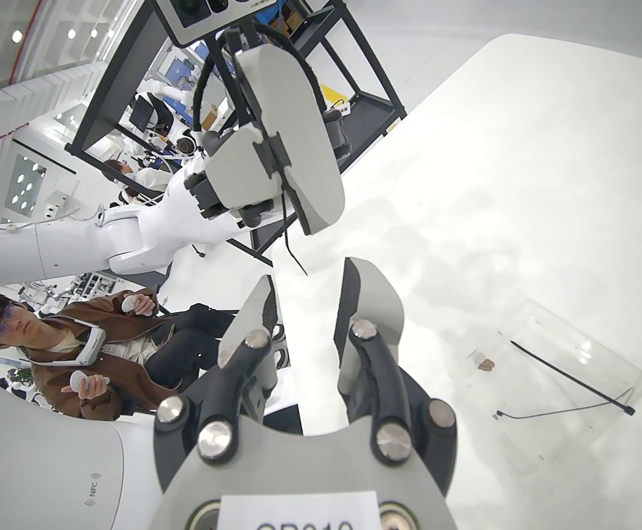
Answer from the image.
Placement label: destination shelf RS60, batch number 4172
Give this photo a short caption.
Robot grippers beside a white table
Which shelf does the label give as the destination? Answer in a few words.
Shelf RS60
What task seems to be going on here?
A seated person with handheld controllers seems to be operating robot arms to handle thin black ties on a table.
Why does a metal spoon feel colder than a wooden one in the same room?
Metal conducts heat away from your hand faster than wood does.
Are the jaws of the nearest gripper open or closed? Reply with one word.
Open
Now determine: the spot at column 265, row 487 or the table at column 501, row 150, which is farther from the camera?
table at column 501, row 150
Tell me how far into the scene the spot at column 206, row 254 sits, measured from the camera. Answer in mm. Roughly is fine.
2283
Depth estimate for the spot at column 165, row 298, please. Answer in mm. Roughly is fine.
2521
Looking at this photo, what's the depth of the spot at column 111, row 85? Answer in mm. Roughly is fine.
572
